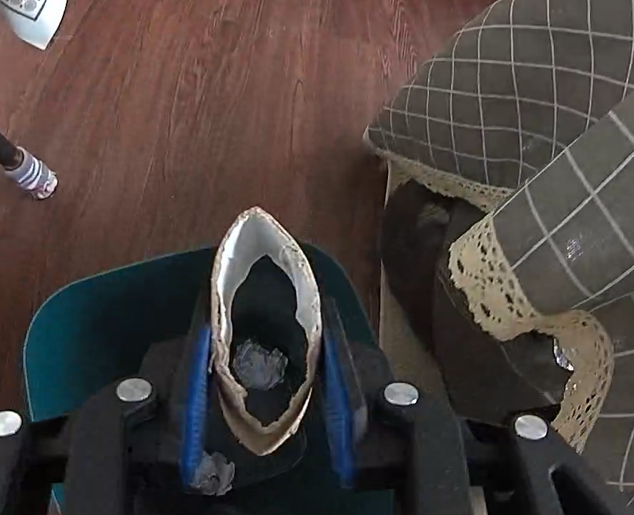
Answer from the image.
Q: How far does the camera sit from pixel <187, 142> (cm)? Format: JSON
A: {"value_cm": 62}
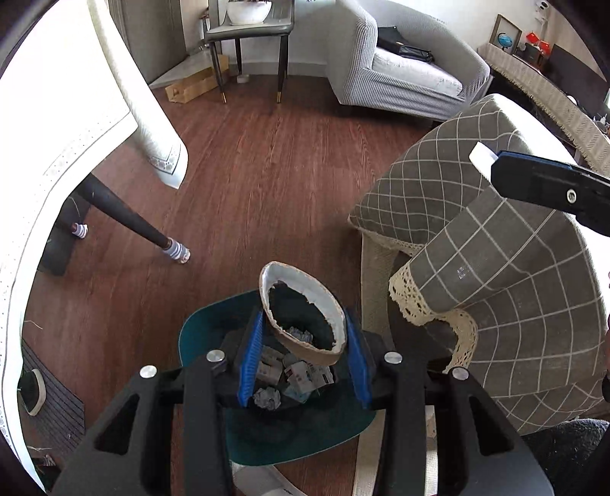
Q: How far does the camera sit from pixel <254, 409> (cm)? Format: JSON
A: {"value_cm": 42}
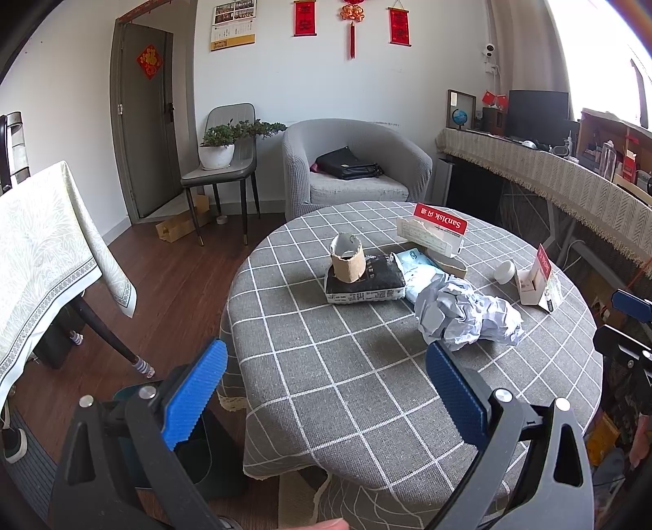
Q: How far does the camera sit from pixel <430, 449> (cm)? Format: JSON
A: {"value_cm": 12}
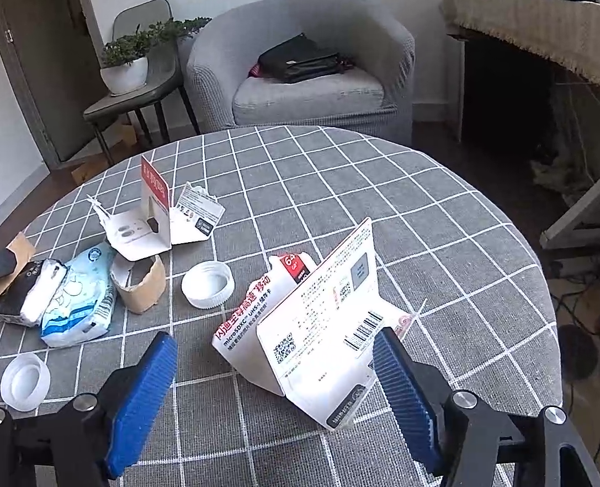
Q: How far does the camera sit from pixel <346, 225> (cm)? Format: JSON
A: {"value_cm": 23}
